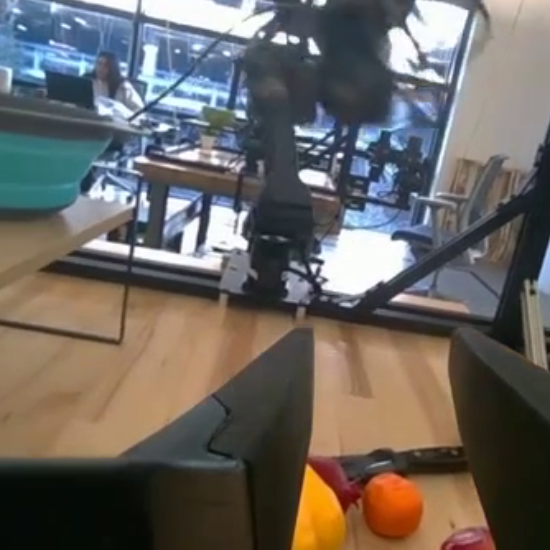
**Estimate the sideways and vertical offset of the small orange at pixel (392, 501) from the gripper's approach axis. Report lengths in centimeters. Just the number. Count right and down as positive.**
(2.3, 22.4)

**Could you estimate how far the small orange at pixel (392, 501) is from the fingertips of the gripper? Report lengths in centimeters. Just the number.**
29.3

